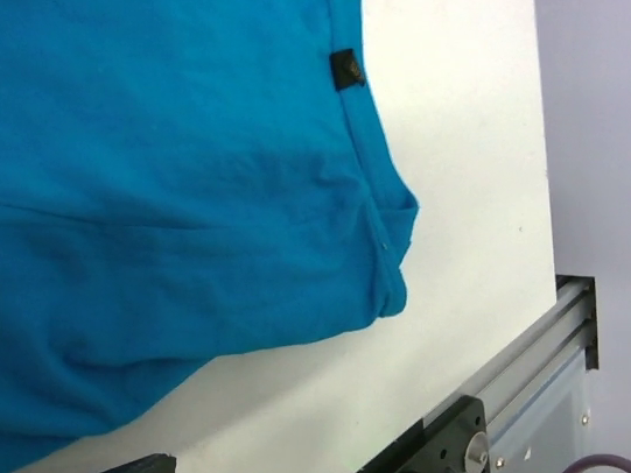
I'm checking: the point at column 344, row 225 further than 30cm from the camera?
No.
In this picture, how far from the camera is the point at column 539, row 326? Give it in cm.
The camera is 38.2cm from the point at column 539, row 326.
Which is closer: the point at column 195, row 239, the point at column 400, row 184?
The point at column 195, row 239, I think.
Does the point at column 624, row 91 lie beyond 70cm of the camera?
No.
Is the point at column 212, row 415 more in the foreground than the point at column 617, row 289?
Yes.
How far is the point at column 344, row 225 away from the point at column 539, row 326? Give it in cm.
Straight line: 26.0cm.
